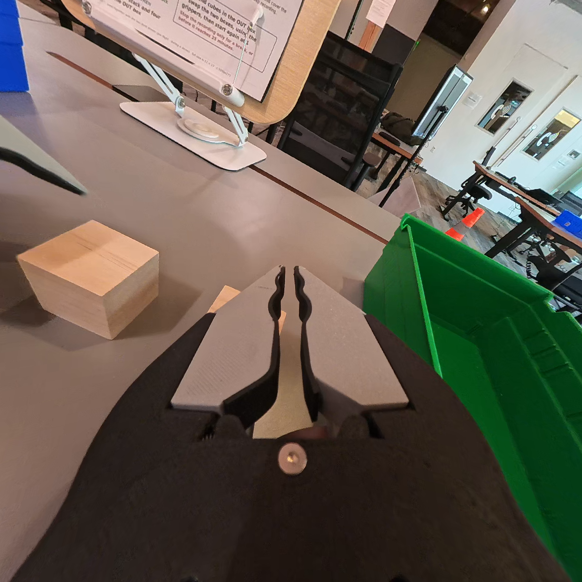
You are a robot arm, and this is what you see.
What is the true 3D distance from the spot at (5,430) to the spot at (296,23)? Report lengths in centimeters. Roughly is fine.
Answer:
Just about 45 cm.
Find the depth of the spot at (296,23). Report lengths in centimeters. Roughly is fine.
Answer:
29 cm or so.
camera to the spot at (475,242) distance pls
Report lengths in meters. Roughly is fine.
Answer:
Roughly 3.57 m from the viewpoint.
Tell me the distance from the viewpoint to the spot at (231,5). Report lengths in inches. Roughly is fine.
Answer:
Depth: 11 in.
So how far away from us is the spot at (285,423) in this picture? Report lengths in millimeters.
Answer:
182 mm.
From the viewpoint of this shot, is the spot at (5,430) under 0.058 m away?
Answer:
no
